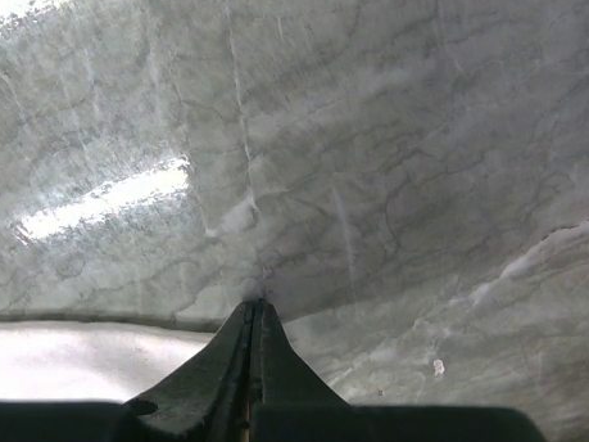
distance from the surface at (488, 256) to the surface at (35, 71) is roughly five inches
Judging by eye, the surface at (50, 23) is four inches from the camera.
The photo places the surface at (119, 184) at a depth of five inches.
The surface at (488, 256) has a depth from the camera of five inches.
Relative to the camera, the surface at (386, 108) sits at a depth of five inches.
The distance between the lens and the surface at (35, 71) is four inches.
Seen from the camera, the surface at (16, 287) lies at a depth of six inches.
